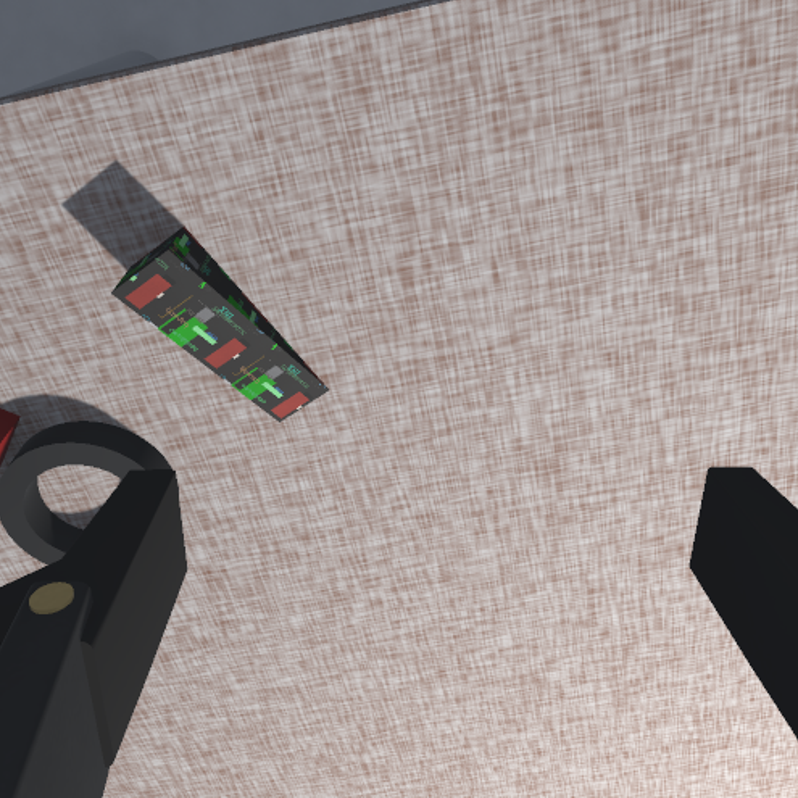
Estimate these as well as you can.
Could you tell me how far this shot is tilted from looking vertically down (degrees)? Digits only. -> 32
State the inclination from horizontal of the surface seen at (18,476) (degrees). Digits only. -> 0
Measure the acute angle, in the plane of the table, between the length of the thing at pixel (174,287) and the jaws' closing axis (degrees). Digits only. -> 54
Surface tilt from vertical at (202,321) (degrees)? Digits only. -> 74
